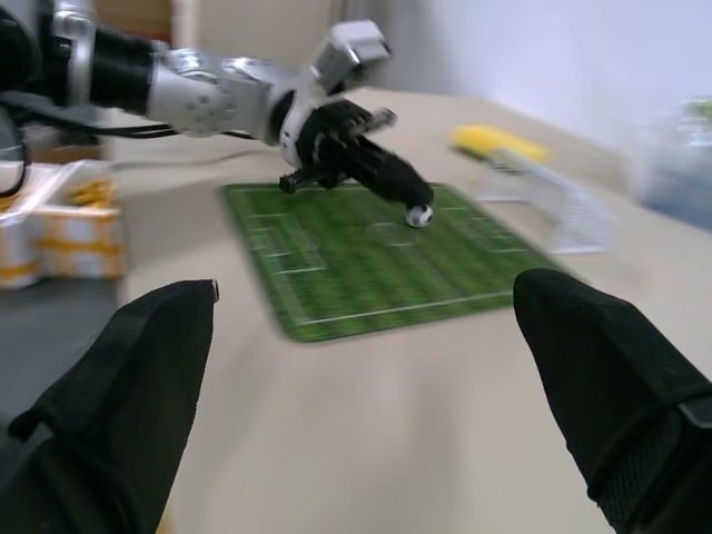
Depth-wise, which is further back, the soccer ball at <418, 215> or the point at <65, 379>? The soccer ball at <418, 215>
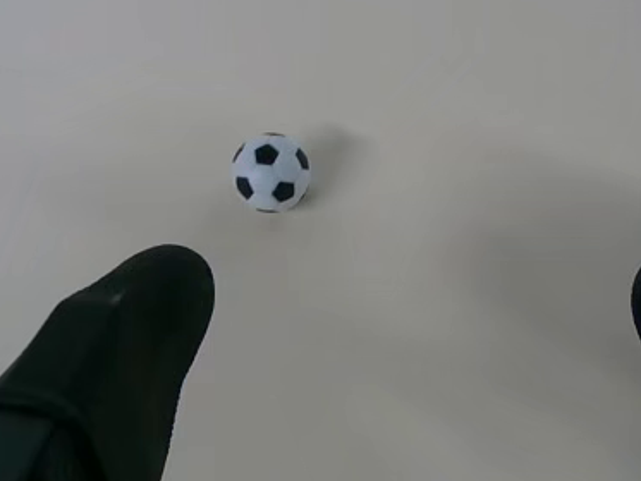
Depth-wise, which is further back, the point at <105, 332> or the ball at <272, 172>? The ball at <272, 172>
